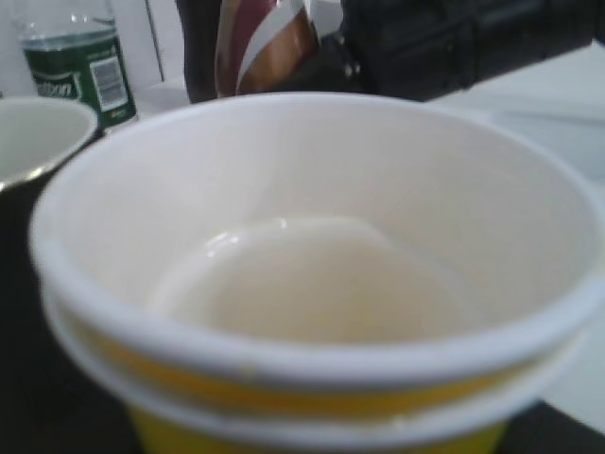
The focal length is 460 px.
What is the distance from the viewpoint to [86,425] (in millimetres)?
69

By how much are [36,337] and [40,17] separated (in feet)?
0.825

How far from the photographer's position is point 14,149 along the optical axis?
0.160m

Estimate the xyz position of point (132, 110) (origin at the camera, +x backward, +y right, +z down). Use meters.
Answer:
(-0.347, -0.126, -0.075)

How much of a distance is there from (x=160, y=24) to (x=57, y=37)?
21.6cm

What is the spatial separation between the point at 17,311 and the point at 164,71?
43.6 cm

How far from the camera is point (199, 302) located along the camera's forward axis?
96 mm

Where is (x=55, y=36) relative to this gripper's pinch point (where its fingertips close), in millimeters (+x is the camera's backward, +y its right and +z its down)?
(-175, -158, -145)

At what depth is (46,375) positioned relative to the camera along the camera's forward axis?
121 millimetres

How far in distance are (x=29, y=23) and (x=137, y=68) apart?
0.189 metres

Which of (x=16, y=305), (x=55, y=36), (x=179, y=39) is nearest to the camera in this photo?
(x=16, y=305)

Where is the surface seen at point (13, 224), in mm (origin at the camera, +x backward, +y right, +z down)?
(-106, -65, 3)

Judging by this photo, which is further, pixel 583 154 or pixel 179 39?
pixel 179 39

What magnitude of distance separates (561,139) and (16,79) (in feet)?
1.393

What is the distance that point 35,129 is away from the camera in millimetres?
156

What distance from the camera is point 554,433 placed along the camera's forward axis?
6.5cm

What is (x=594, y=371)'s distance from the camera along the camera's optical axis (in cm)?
15.9

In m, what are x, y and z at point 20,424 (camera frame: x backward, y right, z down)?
(-0.126, -0.076, 0.057)

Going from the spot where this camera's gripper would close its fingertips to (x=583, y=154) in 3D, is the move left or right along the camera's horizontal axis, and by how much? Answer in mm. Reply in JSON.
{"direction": "right", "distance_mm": 201}

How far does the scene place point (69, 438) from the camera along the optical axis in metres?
0.065

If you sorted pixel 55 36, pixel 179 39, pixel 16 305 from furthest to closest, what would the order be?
pixel 179 39
pixel 55 36
pixel 16 305

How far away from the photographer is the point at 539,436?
0.212 feet

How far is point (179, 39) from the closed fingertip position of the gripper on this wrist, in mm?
475

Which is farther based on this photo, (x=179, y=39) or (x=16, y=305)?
(x=179, y=39)
